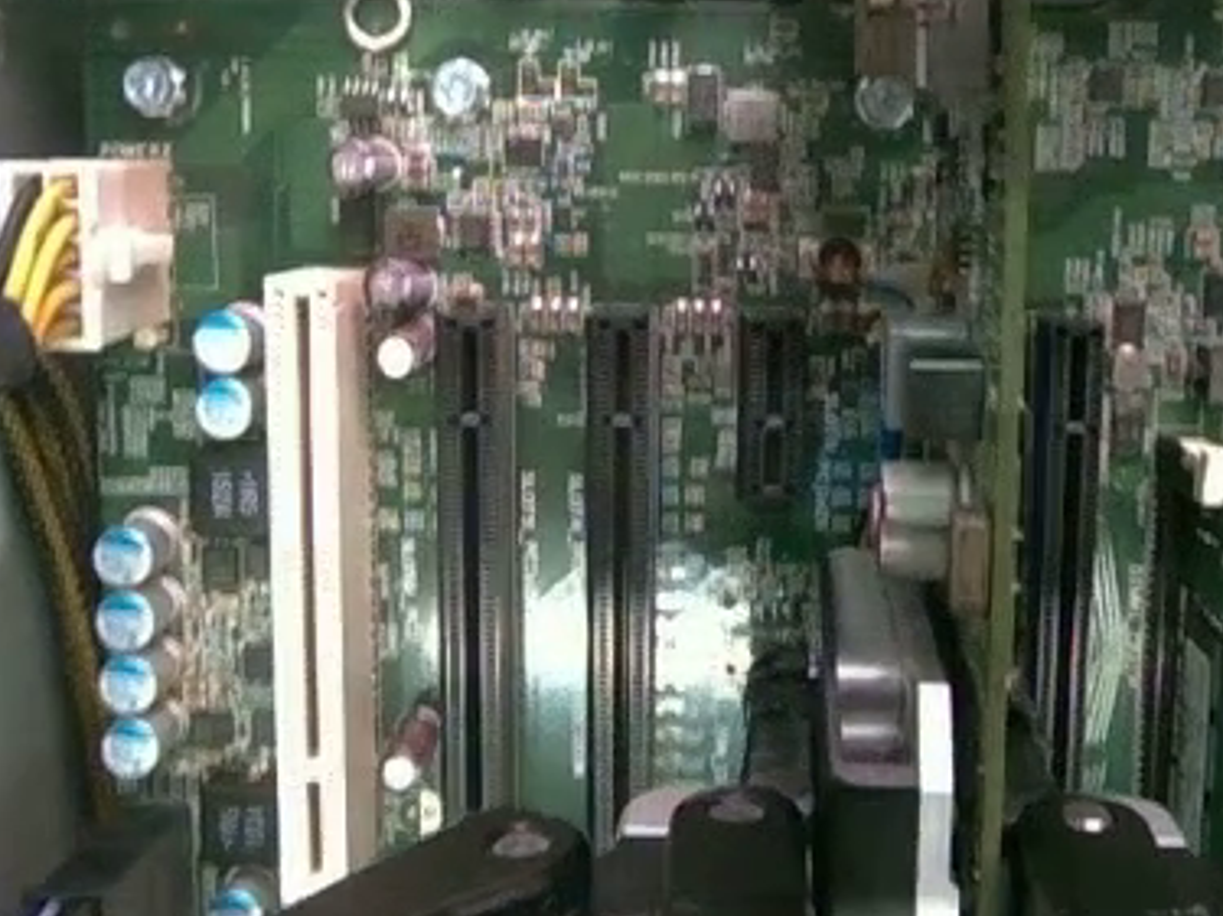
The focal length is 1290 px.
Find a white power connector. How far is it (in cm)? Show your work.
Pixel: (125, 193)
Edge pixels: (83, 161), (83, 350)
Apparent span = 350 − 161 = 189 px
Real span ≈ 2.3 cm
Depth = focal length × real span / apparent span = 1290 × 2.3 / 189 = 15.7 cm
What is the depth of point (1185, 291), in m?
0.182
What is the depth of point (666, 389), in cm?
18.1
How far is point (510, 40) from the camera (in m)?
0.176
